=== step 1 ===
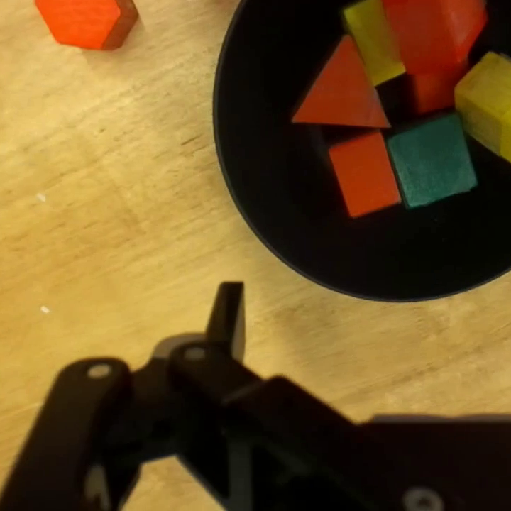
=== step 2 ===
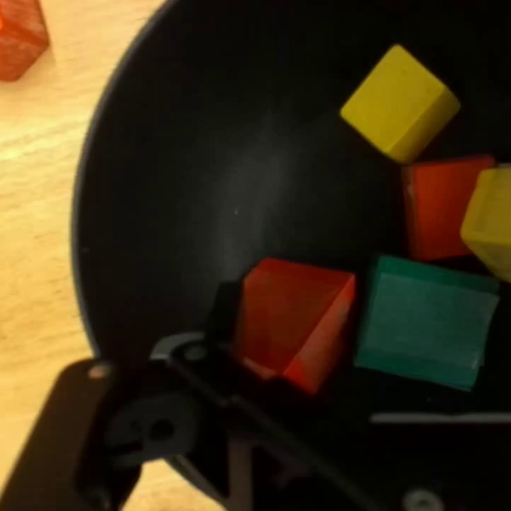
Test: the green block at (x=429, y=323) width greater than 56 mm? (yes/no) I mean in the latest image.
no
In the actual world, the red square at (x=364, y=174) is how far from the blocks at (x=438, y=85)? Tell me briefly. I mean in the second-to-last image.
The distance separating the red square at (x=364, y=174) and the blocks at (x=438, y=85) is roughly 58 mm.
